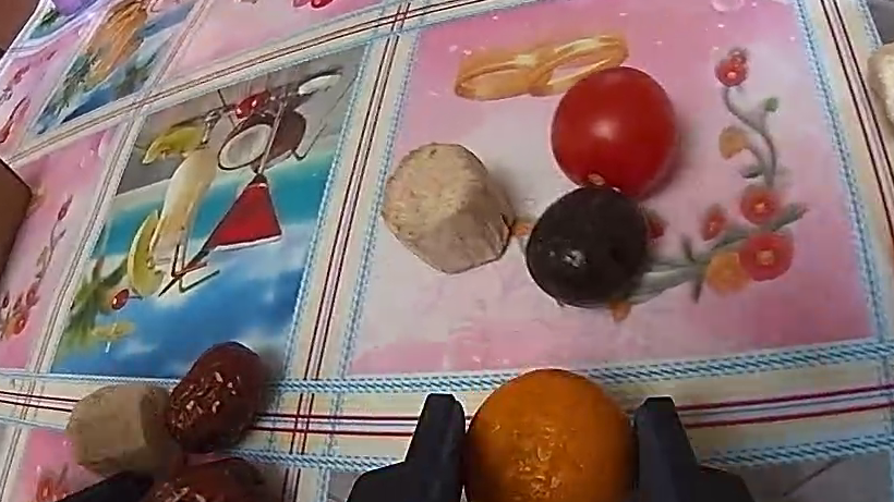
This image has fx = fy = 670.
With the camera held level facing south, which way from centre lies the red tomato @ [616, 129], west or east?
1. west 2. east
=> 1
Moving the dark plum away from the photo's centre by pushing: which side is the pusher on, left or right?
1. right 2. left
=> 2
